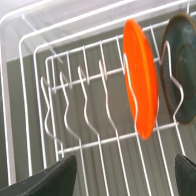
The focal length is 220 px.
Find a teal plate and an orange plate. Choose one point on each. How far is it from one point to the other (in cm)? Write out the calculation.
Teal plate: pixel (189, 67), depth ≈ 27.1 cm
Orange plate: pixel (141, 78), depth ≈ 24.2 cm
Offset in the image plane ≈ 6.4 cm
Depth offset = 27.1 - 24.2 = 2.9 cm
Straight-line distance = √(offset in the image plane² + depth offset²) = √(6.4² + 2.9²) = 7.0 cm
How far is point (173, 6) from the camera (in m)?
0.366
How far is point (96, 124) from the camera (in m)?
0.356
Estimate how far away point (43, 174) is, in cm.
10.5
